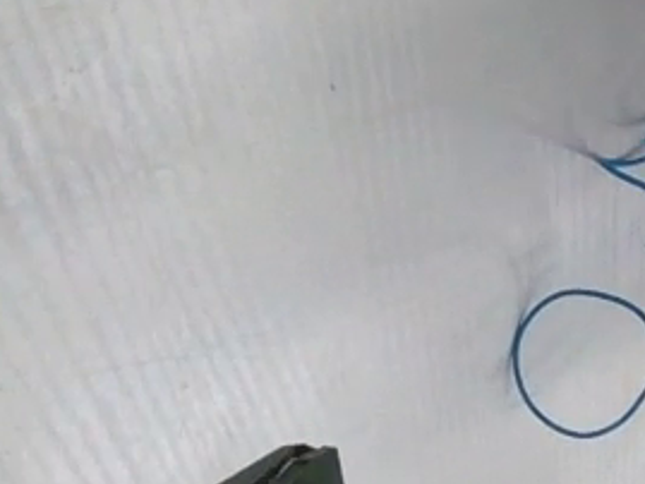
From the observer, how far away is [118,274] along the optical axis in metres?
0.239

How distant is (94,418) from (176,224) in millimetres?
48

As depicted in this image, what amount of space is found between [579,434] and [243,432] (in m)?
0.146

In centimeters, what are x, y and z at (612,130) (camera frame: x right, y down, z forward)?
(8.8, -3.5, 31.2)

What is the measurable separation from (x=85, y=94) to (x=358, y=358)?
0.106 m

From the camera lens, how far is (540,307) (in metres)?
0.327

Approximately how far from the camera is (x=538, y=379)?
340 millimetres

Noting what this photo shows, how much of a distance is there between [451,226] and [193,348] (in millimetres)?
78

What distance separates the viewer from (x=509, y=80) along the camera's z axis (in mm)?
280

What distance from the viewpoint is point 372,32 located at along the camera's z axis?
250mm

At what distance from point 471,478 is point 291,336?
0.336ft

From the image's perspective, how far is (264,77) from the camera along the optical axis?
24.0 centimetres

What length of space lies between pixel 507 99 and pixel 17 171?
0.126 meters

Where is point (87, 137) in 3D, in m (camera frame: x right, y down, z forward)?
(-0.044, -0.020, 0.224)

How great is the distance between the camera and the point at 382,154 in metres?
0.266

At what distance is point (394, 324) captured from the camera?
0.291m

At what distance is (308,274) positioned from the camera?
268 mm

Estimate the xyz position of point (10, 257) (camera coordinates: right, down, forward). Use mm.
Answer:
(-58, 4, 225)
